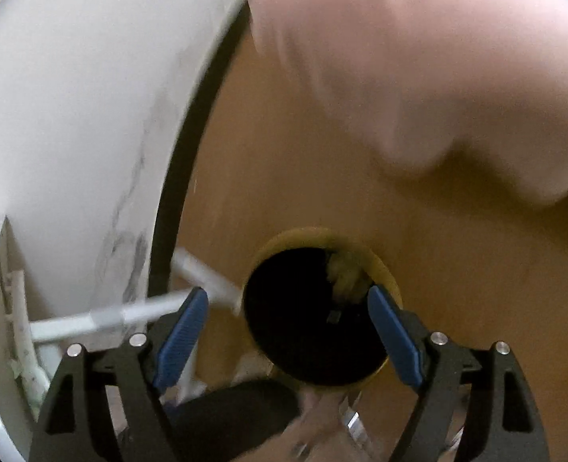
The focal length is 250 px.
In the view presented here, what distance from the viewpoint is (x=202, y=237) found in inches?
30.82

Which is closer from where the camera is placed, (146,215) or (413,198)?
(413,198)

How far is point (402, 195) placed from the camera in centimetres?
47.5

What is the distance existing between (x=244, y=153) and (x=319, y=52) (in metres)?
0.526

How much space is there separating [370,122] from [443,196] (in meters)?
0.285

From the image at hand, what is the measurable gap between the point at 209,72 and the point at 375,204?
2.241 feet

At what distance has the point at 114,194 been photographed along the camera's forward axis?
1.999 feet

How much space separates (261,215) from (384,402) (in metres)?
0.606

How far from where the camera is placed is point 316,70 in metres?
0.219

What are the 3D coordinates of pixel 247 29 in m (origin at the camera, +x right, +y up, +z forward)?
(-0.143, 0.759, 0.697)

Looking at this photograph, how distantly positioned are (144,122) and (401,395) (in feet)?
3.372

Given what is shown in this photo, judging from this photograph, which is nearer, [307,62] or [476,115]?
[476,115]

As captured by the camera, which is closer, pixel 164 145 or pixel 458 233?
pixel 458 233

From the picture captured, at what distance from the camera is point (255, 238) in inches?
26.41

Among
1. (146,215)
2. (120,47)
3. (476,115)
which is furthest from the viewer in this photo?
(146,215)

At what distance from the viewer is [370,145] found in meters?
0.335

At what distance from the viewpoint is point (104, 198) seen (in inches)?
22.93

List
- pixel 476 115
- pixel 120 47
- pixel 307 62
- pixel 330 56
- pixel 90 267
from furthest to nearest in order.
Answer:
pixel 90 267 > pixel 120 47 > pixel 307 62 > pixel 330 56 > pixel 476 115

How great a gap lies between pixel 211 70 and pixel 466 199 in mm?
837

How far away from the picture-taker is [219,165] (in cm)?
74.2

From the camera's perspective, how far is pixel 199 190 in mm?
790

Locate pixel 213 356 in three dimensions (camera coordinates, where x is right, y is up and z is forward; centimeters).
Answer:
(-25.8, -45.3, 79.0)

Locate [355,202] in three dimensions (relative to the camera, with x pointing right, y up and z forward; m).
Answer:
(0.158, 0.062, 0.531)
